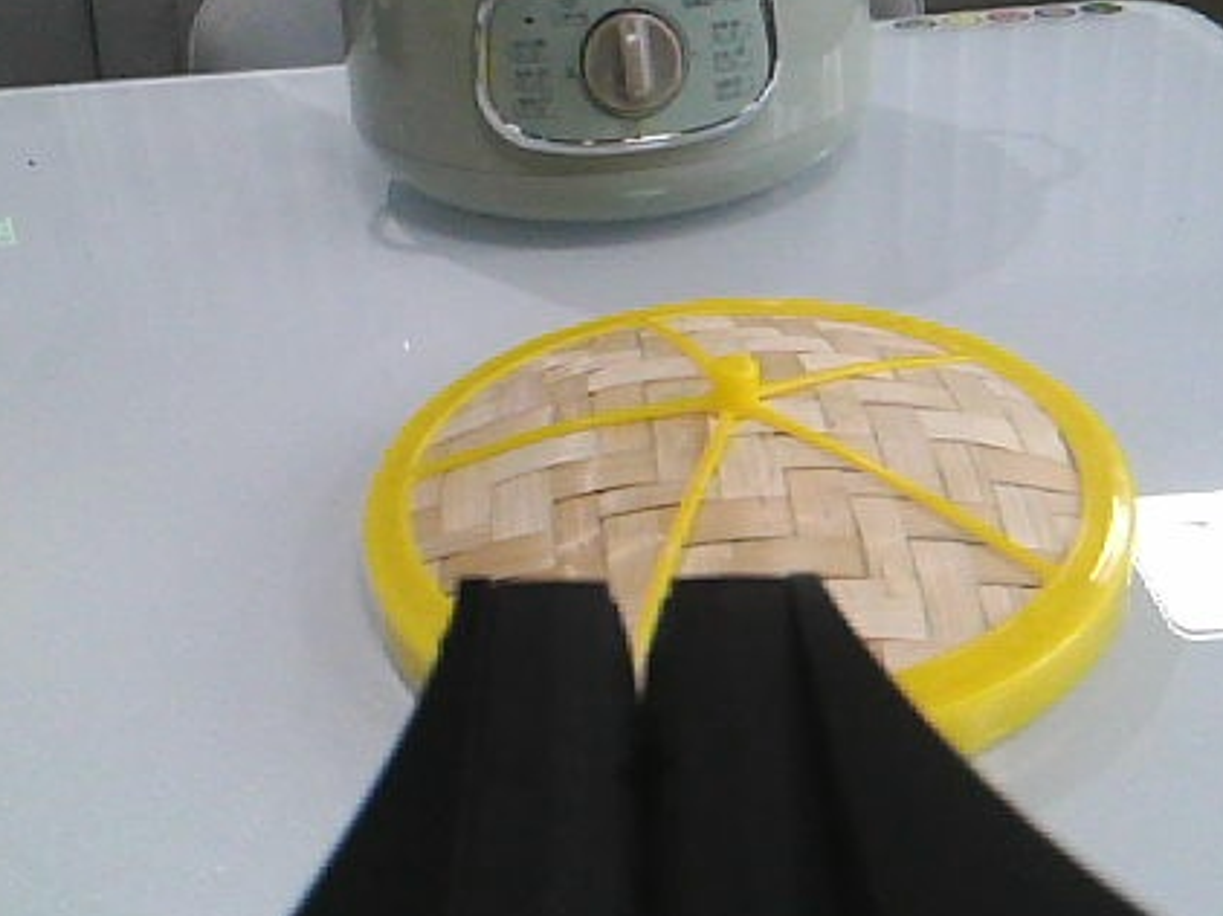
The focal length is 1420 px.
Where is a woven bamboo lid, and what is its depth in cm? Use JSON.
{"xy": [888, 456], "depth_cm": 39.6}
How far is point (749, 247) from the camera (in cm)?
60.2
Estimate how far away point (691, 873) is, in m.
0.084
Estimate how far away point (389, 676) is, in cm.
38.0
